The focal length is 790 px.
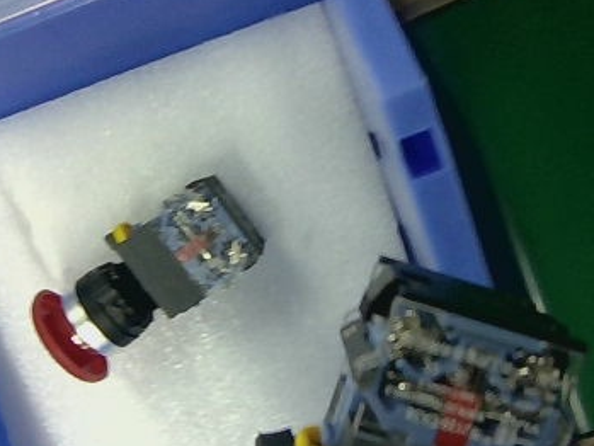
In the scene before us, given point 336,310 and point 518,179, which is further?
point 336,310

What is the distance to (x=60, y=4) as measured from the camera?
0.837 feet

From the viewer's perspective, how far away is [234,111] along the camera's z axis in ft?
0.97

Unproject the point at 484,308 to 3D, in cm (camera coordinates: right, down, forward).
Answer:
(3.2, 1.5, 13.4)

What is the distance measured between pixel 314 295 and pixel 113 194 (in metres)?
0.09

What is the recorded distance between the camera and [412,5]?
253 millimetres

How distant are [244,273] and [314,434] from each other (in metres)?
0.16

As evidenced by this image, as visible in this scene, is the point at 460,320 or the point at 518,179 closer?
the point at 460,320

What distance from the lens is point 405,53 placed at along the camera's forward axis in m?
0.19

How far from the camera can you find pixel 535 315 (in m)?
0.14

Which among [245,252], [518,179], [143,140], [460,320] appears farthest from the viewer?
[143,140]

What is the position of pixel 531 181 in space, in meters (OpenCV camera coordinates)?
(0.076, -0.013, 0.250)

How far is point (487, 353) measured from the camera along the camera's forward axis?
12.9 centimetres

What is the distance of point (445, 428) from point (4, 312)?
22.5cm

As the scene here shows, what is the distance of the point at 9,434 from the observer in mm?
315

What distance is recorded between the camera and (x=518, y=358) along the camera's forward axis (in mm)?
129

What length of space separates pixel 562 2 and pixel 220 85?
0.12 metres

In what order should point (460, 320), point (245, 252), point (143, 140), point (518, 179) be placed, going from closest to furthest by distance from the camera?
point (460, 320) < point (518, 179) < point (245, 252) < point (143, 140)

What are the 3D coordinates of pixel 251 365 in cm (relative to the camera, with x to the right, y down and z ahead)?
(-1.7, 5.5, 30.7)

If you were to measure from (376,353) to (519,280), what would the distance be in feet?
0.45

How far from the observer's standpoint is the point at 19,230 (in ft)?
1.00

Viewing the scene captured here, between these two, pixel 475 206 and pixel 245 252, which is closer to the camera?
pixel 475 206

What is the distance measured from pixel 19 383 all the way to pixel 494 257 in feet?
0.61
